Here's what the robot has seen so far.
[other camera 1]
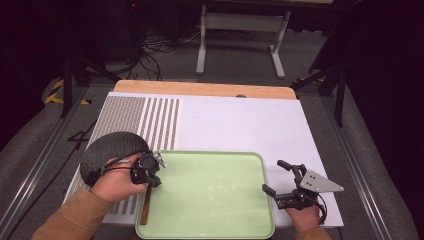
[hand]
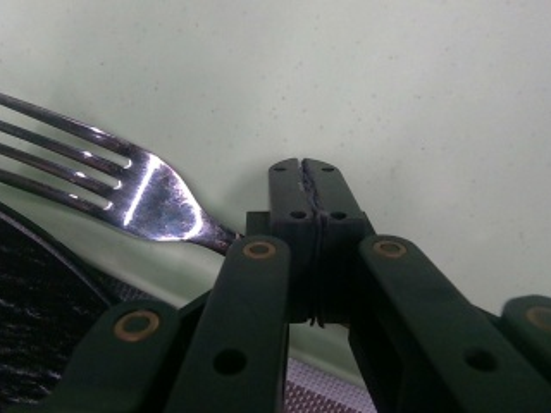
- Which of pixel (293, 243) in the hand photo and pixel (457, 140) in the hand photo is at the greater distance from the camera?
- When pixel (293, 243) in the hand photo and pixel (457, 140) in the hand photo are compared by camera distance, the farther is pixel (457, 140) in the hand photo.
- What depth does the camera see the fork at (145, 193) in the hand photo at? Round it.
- The depth of the fork at (145, 193) in the hand photo is 11 cm.
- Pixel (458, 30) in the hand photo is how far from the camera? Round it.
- Measured from the camera, pixel (458, 30) in the hand photo is 11 cm away.
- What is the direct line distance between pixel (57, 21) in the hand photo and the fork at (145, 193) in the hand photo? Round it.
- Taking depth into account, pixel (57, 21) in the hand photo and the fork at (145, 193) in the hand photo are 5 cm apart.
